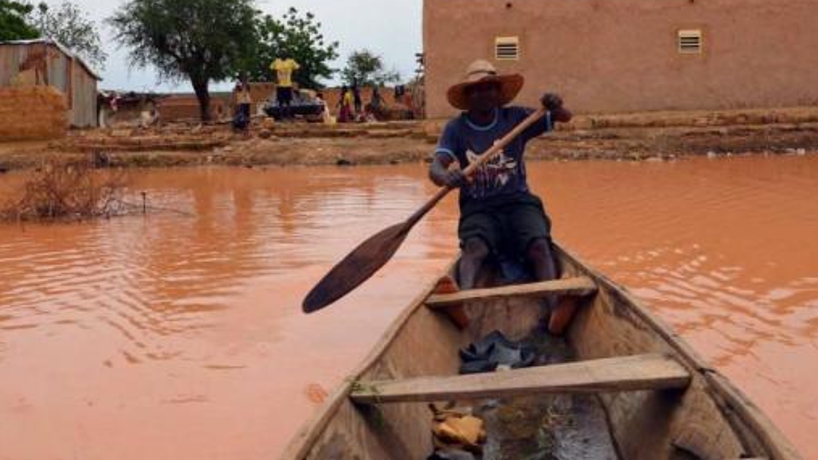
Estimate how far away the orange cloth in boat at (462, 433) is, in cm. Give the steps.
Opposite edges: (432, 431), (486, 431)
Physical size ≈ 17.7 cm
Size in the image = 486 − 432 = 54 px
Focal length ≈ 870 px
Distance from the camera = focal length × physical size ÷ size in the image = 870 × 17.7 ÷ 54 = 285.2 cm
